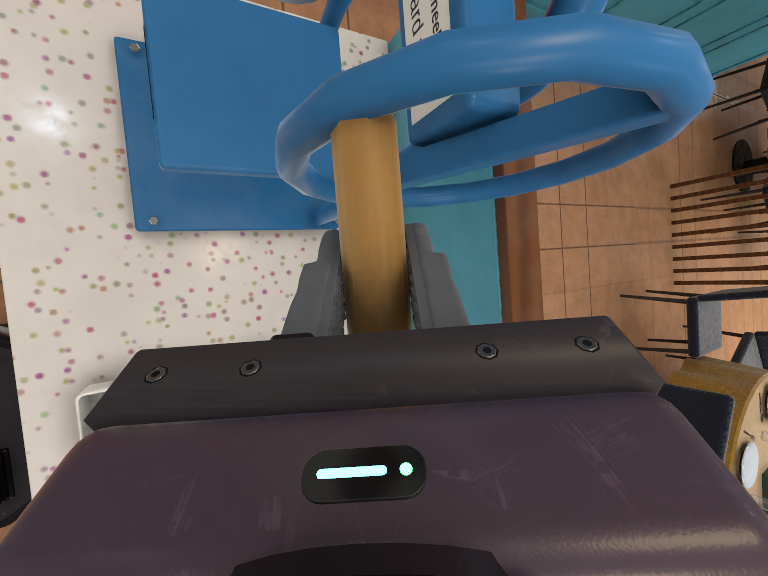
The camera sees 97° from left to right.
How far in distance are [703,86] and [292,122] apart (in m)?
0.15

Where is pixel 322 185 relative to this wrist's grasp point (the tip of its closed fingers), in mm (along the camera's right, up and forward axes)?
(-38, 48, 65)

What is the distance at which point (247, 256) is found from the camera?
0.58m

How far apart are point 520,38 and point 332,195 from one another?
163mm

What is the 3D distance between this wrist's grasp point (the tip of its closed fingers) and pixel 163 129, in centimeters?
33.5

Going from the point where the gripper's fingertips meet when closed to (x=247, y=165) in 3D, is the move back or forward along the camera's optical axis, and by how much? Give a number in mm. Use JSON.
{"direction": "forward", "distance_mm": 235}

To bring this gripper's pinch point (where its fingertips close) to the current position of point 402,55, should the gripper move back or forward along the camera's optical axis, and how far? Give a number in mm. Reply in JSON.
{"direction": "back", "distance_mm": 58}

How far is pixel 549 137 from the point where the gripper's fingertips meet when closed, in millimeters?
100

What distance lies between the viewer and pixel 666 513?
4.5 cm

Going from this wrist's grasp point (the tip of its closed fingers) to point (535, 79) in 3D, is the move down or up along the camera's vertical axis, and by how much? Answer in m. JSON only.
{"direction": "up", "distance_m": 0.043}

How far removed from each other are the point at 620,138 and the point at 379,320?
18.4 centimetres

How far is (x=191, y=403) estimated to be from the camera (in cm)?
6.6

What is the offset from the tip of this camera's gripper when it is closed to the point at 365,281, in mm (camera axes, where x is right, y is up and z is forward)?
(-3, -18, -39)

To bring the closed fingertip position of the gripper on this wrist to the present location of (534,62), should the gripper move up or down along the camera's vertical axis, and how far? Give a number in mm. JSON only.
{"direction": "up", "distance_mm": 45}

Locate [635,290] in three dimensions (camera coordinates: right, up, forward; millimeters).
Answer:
(2082, -21, 2810)

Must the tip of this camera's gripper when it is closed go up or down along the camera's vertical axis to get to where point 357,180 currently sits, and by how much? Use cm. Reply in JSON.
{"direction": "up", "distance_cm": 1.8}

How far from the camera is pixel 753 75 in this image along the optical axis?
13.351ft

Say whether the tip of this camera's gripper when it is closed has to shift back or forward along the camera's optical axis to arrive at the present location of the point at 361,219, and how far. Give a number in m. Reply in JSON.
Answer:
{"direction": "back", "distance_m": 0.040}

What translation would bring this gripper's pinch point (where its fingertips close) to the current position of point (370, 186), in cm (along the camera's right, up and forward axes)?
(-0.1, 1.6, -4.2)

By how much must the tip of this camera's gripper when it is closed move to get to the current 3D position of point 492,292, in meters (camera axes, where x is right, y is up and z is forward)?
(0.171, -0.028, 0.361)
